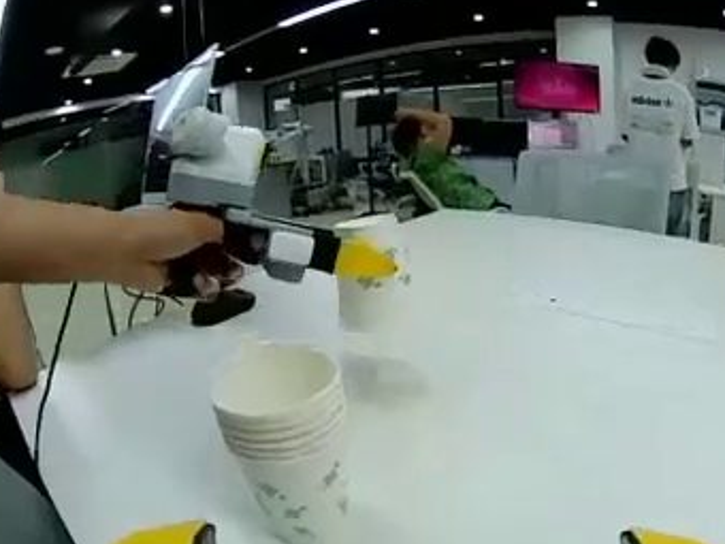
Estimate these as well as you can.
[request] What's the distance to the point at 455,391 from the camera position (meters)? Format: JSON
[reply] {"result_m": 0.400}
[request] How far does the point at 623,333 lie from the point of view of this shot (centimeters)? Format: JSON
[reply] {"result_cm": 47.5}
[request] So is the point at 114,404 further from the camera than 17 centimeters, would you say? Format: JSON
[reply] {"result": true}
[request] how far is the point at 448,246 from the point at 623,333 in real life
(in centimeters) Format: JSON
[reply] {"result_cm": 48.2}
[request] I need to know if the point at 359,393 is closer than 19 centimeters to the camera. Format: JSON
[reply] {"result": false}
